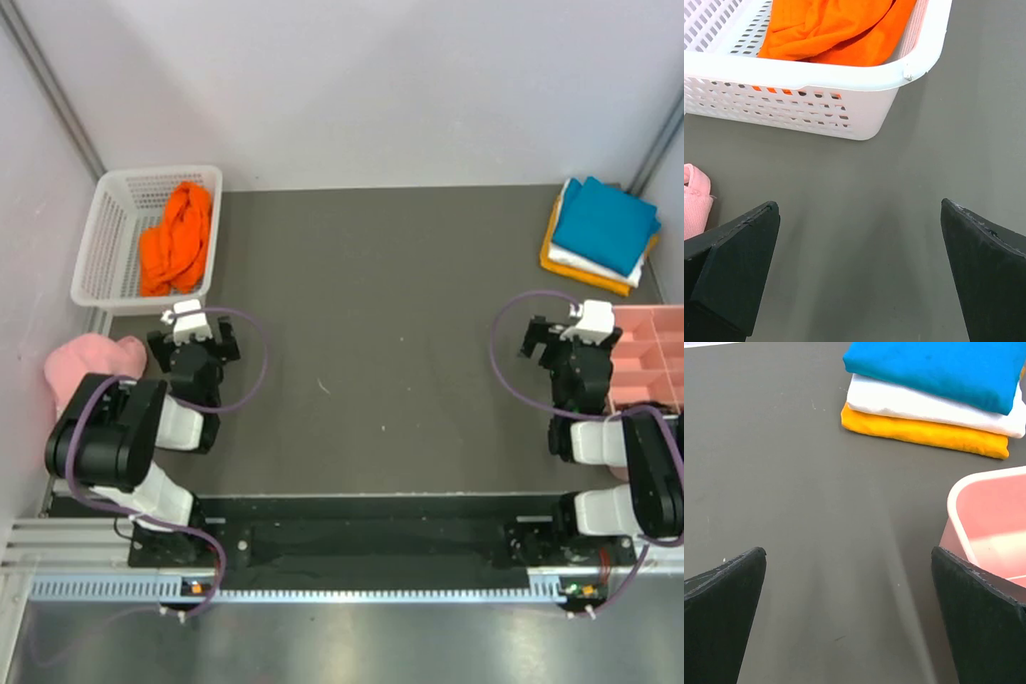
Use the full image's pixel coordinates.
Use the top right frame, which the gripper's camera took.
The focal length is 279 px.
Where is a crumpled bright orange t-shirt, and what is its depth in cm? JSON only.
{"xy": [835, 28], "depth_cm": 23.5}
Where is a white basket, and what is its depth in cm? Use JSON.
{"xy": [839, 103], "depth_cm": 16.8}
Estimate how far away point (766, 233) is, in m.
0.131
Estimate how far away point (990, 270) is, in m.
0.092
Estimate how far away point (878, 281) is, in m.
0.183
